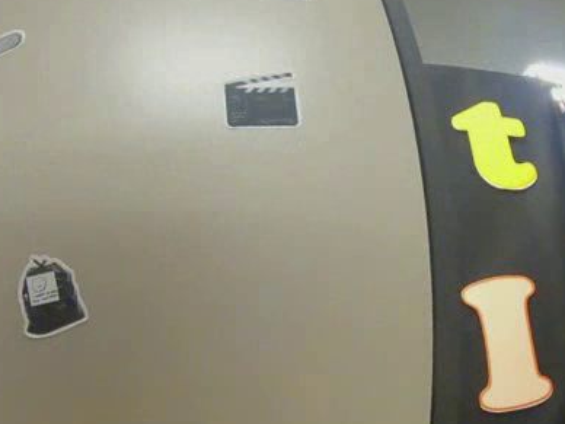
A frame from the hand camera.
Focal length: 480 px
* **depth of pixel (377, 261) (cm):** 25
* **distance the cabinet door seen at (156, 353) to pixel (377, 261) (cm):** 13
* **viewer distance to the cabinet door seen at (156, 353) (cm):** 22
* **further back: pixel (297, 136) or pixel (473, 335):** pixel (473, 335)
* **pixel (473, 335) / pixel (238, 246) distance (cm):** 61
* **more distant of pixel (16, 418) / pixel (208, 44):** pixel (208, 44)
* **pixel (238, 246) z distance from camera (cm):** 24
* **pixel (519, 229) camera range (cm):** 82
